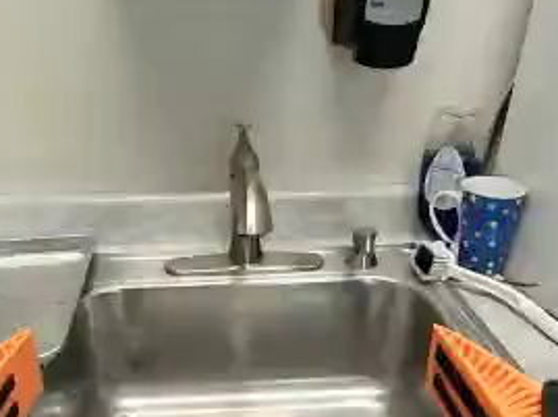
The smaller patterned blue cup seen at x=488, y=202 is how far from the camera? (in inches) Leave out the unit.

28.4

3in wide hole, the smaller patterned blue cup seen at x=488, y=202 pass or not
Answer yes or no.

No.

